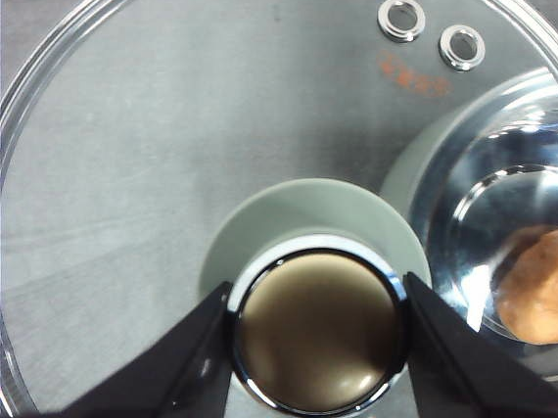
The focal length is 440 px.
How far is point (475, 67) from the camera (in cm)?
40.1
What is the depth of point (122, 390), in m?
0.07
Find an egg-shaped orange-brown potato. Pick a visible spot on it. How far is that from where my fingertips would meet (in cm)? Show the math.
Where the fingertips would meet: at (324, 290), depth: about 12.3 cm
Egg-shaped orange-brown potato: at (555, 284), depth: about 29.1 cm
Ahead = object depth - fingertip depth = 29.1 - 12.3 = 16.8 cm
Right of the fingertips: about 15.2 cm
Down from the fingertips: about 3.6 cm
Total distance = sqrt(ahead^2 + right^2 + down^2) = sqrt(16.8^2 + 15.2^2 + 3.6^2) = 22.9 cm
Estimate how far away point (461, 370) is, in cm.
7.6
